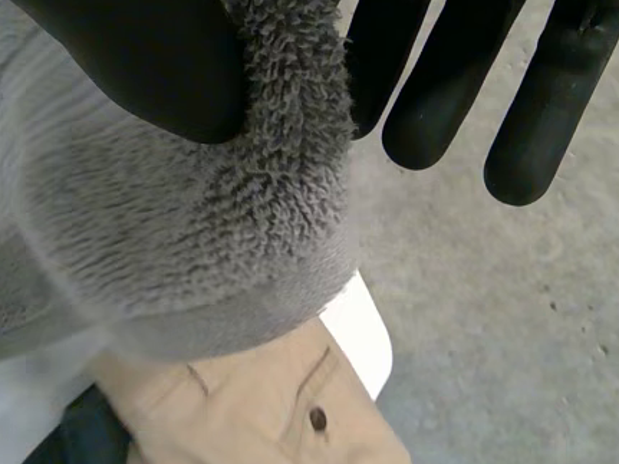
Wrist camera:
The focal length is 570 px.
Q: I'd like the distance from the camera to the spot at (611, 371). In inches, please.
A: 23.4 in
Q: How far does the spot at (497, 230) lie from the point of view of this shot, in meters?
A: 0.630 m
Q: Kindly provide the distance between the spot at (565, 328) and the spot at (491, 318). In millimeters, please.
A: 80 mm
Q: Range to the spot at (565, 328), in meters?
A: 0.611 m
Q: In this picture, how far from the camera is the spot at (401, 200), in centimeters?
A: 68.6 cm
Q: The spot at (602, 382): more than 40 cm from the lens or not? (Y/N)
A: Y
